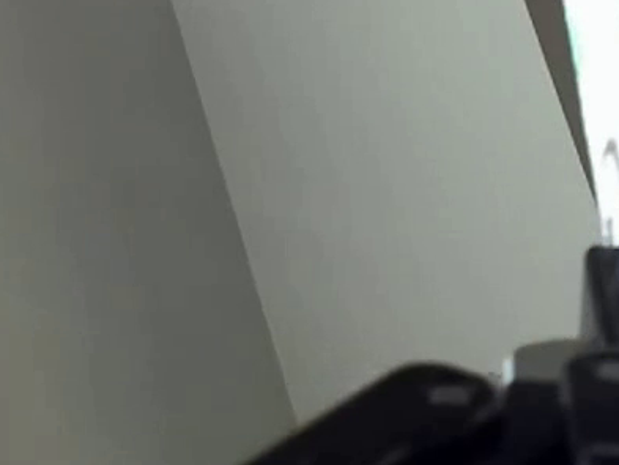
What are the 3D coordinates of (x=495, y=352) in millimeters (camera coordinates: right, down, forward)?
(163, 104, 999)

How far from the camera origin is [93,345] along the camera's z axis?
1.078m

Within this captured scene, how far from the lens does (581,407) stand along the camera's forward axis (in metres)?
0.117

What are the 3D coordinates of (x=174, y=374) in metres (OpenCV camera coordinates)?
(-0.127, 0.135, 1.121)

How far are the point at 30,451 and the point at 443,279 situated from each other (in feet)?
1.254

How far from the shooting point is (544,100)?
3.068 ft

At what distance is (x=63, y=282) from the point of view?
1080mm

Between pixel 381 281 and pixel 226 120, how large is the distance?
259 mm

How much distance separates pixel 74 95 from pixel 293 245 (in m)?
0.258

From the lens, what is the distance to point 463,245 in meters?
1.012

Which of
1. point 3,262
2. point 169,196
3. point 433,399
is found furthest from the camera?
point 169,196

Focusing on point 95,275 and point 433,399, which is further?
point 95,275

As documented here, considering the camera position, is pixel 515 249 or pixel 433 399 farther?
pixel 515 249

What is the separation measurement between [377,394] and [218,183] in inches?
43.45

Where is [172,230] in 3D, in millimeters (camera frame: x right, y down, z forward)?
(-134, -2, 1168)

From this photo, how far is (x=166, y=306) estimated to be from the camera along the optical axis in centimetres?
113.7

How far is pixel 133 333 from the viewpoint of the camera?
1.108 meters

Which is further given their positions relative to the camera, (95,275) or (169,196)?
(169,196)

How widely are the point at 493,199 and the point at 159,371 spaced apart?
0.361 m

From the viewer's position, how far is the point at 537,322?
963 mm

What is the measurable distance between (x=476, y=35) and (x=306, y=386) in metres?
0.405

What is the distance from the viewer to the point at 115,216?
44.60 inches

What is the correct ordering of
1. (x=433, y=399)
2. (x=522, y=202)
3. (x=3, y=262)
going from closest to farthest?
(x=433, y=399), (x=522, y=202), (x=3, y=262)
